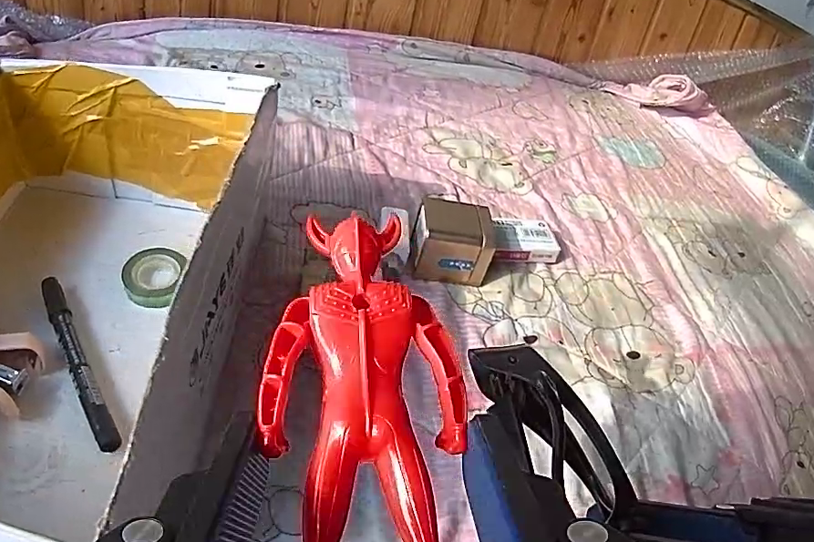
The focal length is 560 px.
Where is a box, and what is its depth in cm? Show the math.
Position in the image: (453, 241)
Edge pixels: (447, 281), (459, 201)
Apparent size = √((459 - 447)² + (281 - 201)²) = 81 px
Physical size ≈ 6.0 cm
Depth = focal length × physical size / apparent size = 560 × 6.0 / 81 = 41.5 cm
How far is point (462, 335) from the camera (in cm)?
38.2
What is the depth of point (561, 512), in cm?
8.4
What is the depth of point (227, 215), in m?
0.27
